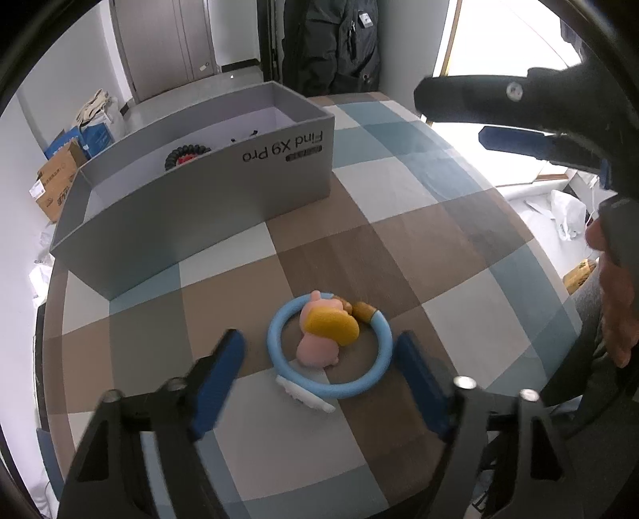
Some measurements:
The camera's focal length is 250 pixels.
[request] Taking depth into account, what's the distance between the spot at <378, 409> and the spot at <487, 324>? Use a full sentence.
[reply] The distance of the spot at <378, 409> from the spot at <487, 324> is about 85 mm.
[request] How far into the scene is the spot at <337, 214>, counting from the camera? Use a full sentence.
[reply] The z-distance from the camera to the spot at <337, 214> is 163 mm.
[request] i need the depth for the spot at <155, 450>
Use a full sentence.
[reply] The spot at <155, 450> is at a depth of 85 mm.
[request] Is the spot at <487, 324> nearer the camera than the spot at <410, 379>, or is it the reverse? Use a full sentence.
[reply] The spot at <487, 324> and the spot at <410, 379> differ in depth, and the closer of them is the spot at <410, 379>.
[request] I want to know how far the spot at <405, 371> is from the camera. Use a full sentence.
[reply] The spot at <405, 371> has a depth from the camera of 98 mm.
[request] Can you see whether the spot at <378, 409> or the spot at <504, 239> is farther from the camera? Use a full sentence.
[reply] Comparing the spot at <504, 239> and the spot at <378, 409>, the more distant object is the spot at <504, 239>.
